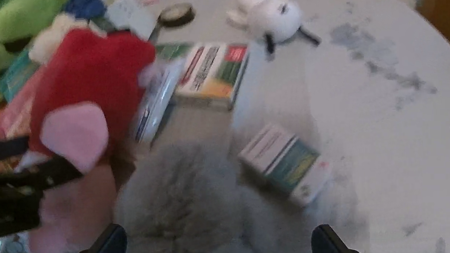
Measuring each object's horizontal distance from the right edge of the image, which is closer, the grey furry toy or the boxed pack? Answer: the boxed pack
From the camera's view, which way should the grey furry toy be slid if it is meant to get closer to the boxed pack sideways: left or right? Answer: right
